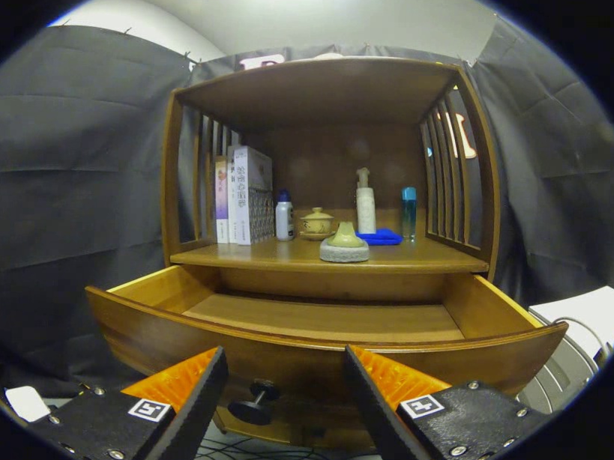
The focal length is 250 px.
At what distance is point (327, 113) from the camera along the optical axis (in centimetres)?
58.0

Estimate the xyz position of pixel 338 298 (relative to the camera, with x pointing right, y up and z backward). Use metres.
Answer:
(0.066, -0.159, -0.480)

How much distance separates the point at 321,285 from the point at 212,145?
1.483 ft

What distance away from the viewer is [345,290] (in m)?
0.474

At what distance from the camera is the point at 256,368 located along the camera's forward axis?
166 millimetres

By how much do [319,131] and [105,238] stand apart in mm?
902

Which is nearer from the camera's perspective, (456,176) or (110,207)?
(456,176)

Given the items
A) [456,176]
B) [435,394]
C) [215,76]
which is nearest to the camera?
[435,394]

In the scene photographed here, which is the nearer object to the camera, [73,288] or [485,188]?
[485,188]

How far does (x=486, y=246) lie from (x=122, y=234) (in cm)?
114.0

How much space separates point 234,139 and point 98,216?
24.82 inches

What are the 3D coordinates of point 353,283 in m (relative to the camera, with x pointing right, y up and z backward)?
(0.094, -0.120, -0.470)

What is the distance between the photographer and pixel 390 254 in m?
0.402

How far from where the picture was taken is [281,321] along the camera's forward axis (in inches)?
14.98

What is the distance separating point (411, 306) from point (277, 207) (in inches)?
15.36

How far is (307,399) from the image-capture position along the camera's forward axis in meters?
0.160

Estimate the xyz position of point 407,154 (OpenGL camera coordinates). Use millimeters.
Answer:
(294, 253, -643)

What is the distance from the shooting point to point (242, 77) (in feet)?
1.213

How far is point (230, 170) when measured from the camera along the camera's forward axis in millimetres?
558

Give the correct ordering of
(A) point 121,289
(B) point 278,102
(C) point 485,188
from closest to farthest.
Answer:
(A) point 121,289
(C) point 485,188
(B) point 278,102

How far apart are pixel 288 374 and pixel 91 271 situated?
0.934m

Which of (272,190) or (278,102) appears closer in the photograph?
(278,102)

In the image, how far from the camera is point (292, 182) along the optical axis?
2.341 ft
